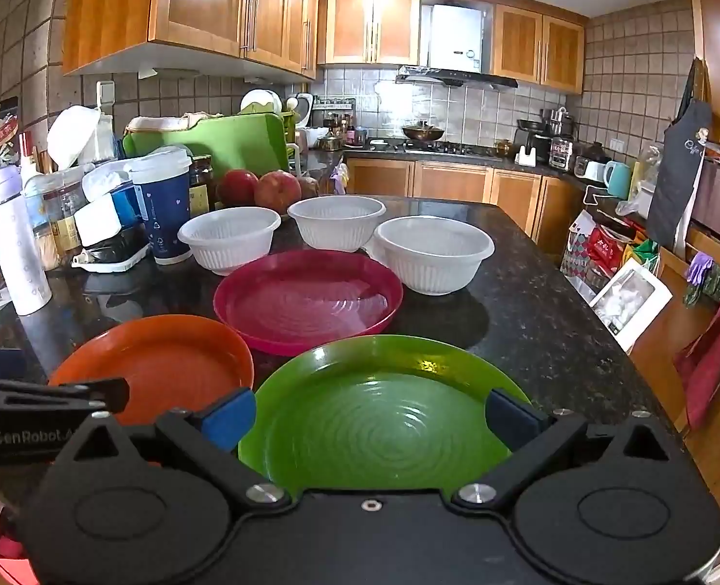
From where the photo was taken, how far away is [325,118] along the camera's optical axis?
2.822 metres

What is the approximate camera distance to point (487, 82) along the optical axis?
2.386 metres

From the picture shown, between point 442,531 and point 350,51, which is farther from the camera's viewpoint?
point 350,51

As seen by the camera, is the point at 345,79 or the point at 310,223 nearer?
the point at 310,223

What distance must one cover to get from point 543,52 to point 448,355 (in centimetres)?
315.7

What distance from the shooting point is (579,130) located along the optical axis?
2488mm

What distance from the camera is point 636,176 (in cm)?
157.2

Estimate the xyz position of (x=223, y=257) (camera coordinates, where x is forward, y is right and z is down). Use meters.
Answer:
(0.383, -0.152, -0.039)

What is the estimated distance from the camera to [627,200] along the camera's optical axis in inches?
69.23

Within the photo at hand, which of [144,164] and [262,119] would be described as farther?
[262,119]

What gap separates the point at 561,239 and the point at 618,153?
0.946 metres

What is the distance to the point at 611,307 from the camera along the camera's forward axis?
53.86 inches

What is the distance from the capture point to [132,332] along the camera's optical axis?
0.284 m

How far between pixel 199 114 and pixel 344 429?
72.5 cm

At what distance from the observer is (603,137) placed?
213.8 centimetres

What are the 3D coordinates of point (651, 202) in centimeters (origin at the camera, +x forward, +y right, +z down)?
(124.5, 135.6, -43.8)

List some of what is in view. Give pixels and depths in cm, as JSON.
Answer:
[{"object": "pink plate", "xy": [310, 299], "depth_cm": 37.6}, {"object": "green plate", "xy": [380, 415], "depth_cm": 23.3}]

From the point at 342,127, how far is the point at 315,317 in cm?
274.6
